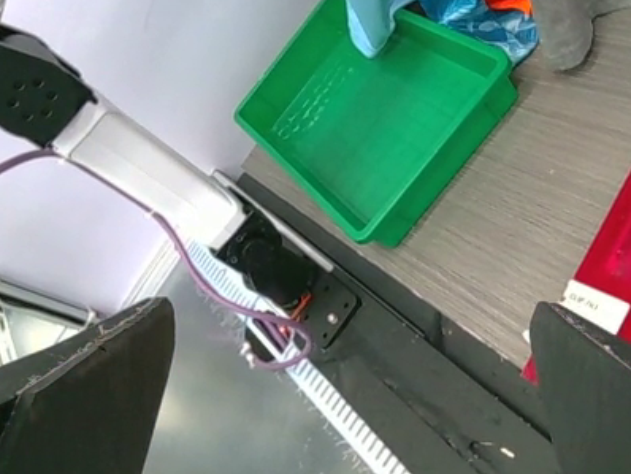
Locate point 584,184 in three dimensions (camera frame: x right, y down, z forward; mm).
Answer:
(253, -49, 565)

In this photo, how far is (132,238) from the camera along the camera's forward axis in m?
0.970

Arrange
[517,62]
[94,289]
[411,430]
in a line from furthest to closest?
[94,289] → [517,62] → [411,430]

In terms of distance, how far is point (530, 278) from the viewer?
0.565 m

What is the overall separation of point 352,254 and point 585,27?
1.151 ft

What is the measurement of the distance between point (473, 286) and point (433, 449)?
0.158 m

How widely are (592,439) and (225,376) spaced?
711 mm

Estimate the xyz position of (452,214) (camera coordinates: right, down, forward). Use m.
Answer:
(0.147, -0.024, 0.655)

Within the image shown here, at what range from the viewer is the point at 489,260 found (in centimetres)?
60.3

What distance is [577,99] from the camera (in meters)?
0.606

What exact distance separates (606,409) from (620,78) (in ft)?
1.876

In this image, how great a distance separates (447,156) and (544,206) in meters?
0.118

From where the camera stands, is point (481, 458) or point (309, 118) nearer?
point (481, 458)

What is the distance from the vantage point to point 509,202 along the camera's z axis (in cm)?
61.2

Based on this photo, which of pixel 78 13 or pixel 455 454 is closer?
pixel 455 454

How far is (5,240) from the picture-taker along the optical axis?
875 mm

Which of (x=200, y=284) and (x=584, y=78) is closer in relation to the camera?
(x=584, y=78)

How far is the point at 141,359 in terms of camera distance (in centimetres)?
13.0

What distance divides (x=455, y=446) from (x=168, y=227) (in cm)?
35.8

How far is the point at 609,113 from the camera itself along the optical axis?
57.6 cm

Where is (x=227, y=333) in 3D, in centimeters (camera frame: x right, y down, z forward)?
(-11.2, 12.5, 81.6)

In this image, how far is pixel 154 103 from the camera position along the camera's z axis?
90.6cm

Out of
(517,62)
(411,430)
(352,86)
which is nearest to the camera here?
(411,430)
